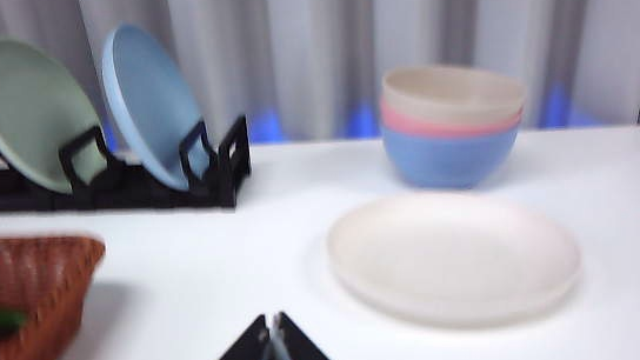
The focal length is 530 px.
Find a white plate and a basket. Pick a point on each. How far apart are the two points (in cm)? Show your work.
White plate: at (442, 259), depth ≈ 47.4 cm
Basket: at (40, 277), depth ≈ 43.1 cm
Offset in the image plane ≈ 34.0 cm
Depth offset = 47.4 − 43.1 = 4.3 cm
Distance = √(offset in the image plane² + depth offset²) = √(34.0² + 4.3²) = 34.3 cm
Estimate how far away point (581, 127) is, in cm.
78.2
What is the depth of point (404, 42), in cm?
75.0
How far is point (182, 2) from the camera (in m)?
0.750
